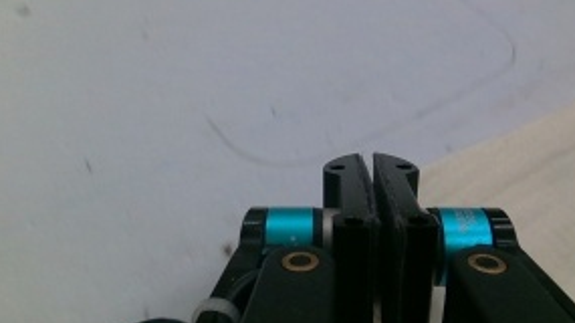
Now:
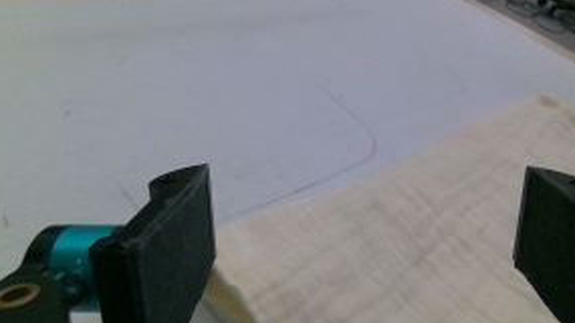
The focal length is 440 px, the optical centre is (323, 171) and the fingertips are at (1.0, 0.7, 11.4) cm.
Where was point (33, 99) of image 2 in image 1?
[107, 25]
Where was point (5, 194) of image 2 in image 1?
[86, 136]
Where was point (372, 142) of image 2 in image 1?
[509, 46]
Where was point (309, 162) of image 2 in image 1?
[432, 77]
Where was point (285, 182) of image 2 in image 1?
[404, 104]
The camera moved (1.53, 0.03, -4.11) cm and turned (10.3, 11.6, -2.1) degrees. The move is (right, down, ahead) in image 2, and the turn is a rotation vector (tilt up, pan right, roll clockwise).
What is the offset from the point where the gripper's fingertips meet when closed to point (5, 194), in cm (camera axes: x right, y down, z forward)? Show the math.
Same point in image 1: (86, 136)
Lens distortion: small
With the camera's turn undone = (86, 136) rotated by (-10.3, -11.6, 2.1) degrees = (-45, 205)
Shift in x = -45 − 5 = -50 px
Pixels from centre = -45 − 323 = -368 px
Depth = (focal length × move right − pixels from centre × move ahead) ÷ shift = (440 × 1.53 − (-368) × (-4.11)) ÷ (-50) = (673.2 − 1512.48) ÷ (-50) = -839.28 ÷ (-50) = 16.8 cm
Right of the camera = (x − centre x) × depth ÷ focal length = (5 − 323) × 16.8 ÷ 440 = -12.1 cm
Down from the camera = (y − centre y) × depth ÷ focal length = (194 − 171) × 16.8 ÷ 440 = 0.9 cm
From the fingertips = (right, down, depth) − fingertips = (-12.1, 0.9, 16.8) − (1.0, 0.7, 11.4) = (-13.1, 0.2, 5.4) cm
Between the fingers? no
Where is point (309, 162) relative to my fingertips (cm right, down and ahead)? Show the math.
Same point in image 1: (432, 77)
Lens distortion: small
With the camera's turn undone = (432, 77) rotated by (-10.3, -11.6, 2.1) degrees = (341, 161)
Shift in x = 341 − 309 = 32 px
Pixels from centre = 341 − 323 = 18 px
Depth = (focal length × move right − pixels from centre × move ahead) ÷ shift = (440 × 1.53 − 18 × (-4.11)) ÷ 32 = (673.2 − (-73.98)) ÷ 32 = 747.18 ÷ 32 = 23.3 cm
Right of the camera = (x − centre x) × depth ÷ focal length = (309 − 323) × 23.3 ÷ 440 = -0.7 cm
Down from the camera = (y − centre y) × depth ÷ focal length = (162 − 171) × 23.3 ÷ 440 = -0.5 cm
From the fingertips = (right, down, depth) − fingertips = (-0.7, -0.5, 23.3) − (1.0, 0.7, 11.4) = (-1.7, -1.2, 11.9) cm
Between the fingers? no
